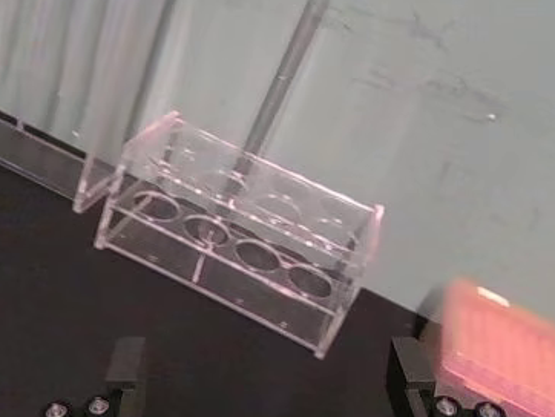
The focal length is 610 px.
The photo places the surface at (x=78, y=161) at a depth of 435 mm.
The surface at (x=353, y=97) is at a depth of 391 mm.
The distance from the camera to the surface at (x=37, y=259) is 342 mm.
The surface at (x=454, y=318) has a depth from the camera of 368 mm.
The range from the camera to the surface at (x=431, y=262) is 426 mm.
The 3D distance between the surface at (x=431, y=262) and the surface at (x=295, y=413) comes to 157 mm.
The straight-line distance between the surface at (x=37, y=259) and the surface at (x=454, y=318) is 246 mm.
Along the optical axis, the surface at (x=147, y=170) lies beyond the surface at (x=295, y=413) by 89 mm.
